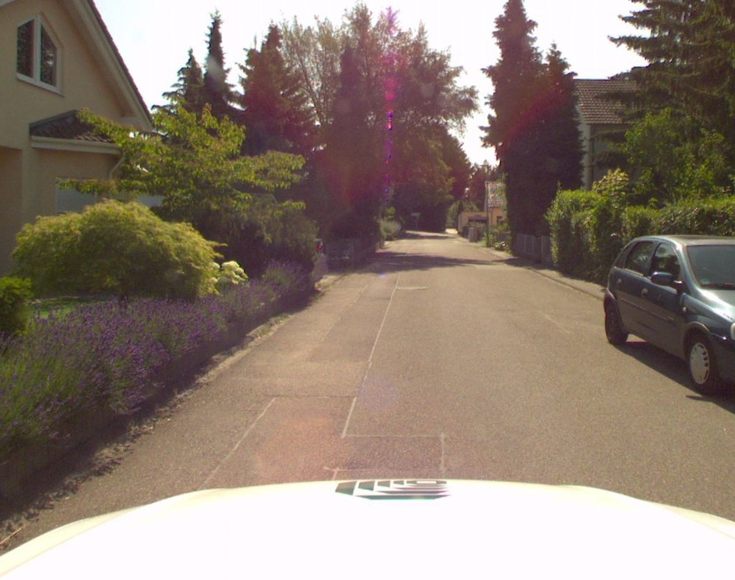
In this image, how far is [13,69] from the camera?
12.4 meters

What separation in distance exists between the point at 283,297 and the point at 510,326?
4.07 meters

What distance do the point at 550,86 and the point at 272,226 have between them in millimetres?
22071

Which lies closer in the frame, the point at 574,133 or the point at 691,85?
the point at 691,85

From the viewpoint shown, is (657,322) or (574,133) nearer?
(657,322)

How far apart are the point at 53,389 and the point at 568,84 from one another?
102 ft

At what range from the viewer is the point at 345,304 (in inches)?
486

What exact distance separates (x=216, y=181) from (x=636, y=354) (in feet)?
29.6

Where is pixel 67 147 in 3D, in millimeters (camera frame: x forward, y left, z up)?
(13610, 6012, 2836)

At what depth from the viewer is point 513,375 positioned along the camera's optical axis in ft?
21.7

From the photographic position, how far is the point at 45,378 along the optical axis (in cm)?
407

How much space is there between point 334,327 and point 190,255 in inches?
108

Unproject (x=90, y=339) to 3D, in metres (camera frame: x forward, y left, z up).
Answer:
(4.87, 1.93, -0.32)

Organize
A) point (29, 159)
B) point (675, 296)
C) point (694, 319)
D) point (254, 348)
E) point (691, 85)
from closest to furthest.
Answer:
point (694, 319) → point (675, 296) → point (254, 348) → point (29, 159) → point (691, 85)

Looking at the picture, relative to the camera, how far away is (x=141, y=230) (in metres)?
7.38

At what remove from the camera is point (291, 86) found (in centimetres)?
2656

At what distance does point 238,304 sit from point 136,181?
545cm

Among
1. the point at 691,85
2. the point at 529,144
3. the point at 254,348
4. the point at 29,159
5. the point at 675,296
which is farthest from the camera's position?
the point at 529,144

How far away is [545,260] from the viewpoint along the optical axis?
994 inches

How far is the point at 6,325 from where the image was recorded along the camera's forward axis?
436 cm

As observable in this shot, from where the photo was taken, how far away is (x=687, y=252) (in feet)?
23.2

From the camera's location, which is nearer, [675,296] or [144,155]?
[675,296]

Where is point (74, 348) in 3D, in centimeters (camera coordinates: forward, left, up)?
(448, 188, -35)
